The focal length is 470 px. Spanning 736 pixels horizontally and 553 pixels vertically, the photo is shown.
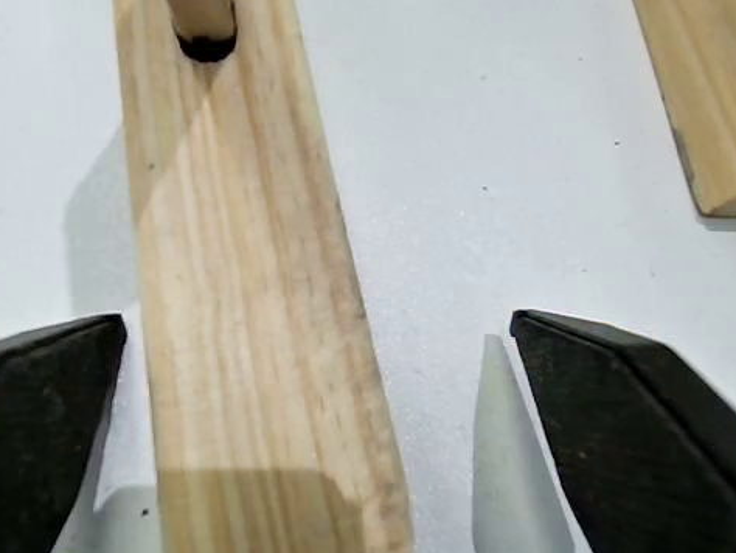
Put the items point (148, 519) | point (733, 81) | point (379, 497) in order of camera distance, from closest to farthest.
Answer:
point (379, 497)
point (148, 519)
point (733, 81)

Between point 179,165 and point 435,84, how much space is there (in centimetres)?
8.5

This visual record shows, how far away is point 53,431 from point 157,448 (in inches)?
0.92

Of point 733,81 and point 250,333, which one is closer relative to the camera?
point 250,333

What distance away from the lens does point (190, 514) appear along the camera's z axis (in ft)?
0.200

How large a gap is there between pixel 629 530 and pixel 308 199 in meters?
0.070

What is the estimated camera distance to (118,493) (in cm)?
8.8

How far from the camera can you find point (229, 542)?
61 mm

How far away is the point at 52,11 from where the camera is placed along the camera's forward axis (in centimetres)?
12.3

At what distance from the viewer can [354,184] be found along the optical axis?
0.120 meters

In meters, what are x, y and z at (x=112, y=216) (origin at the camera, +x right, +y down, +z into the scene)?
(-0.059, -0.014, 0.108)

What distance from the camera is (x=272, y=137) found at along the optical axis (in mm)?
80

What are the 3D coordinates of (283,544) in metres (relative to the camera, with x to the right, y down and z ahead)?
(-0.012, 0.037, 0.061)

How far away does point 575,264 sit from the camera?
0.396 ft

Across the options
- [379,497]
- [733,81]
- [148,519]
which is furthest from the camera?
[733,81]

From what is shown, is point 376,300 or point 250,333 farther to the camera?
point 376,300

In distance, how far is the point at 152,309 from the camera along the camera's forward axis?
0.070 m

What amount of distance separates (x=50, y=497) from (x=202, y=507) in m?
0.029

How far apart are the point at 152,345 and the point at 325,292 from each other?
1.09 inches

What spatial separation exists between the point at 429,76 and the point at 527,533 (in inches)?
4.61

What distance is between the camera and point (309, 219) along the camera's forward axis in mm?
81

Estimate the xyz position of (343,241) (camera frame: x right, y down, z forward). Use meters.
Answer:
(-0.004, -0.006, 0.081)
